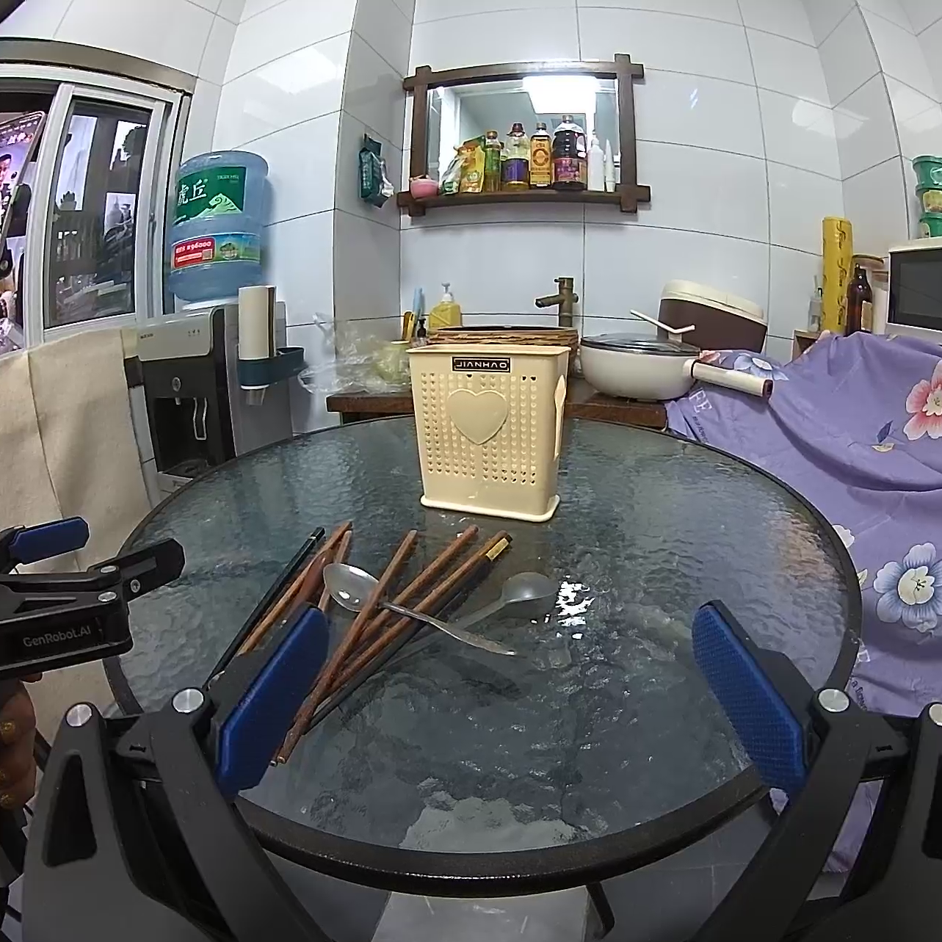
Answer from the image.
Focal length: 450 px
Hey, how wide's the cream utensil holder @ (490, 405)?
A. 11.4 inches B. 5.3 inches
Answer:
B
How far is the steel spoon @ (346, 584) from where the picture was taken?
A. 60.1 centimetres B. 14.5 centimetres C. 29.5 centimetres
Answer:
C
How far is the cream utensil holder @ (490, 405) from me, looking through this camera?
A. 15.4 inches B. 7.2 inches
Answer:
A
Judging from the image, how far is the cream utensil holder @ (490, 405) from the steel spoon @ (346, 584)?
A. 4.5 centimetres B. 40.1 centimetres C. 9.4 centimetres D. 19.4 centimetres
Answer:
D
